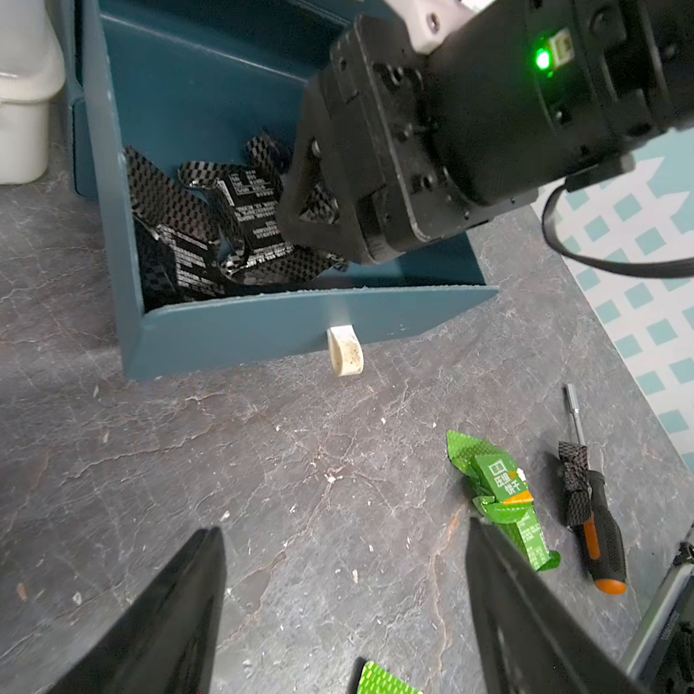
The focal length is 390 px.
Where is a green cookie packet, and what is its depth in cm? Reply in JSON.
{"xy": [504, 501], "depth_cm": 28.7}
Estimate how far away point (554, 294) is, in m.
0.55
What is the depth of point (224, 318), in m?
0.14
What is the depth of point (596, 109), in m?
0.10
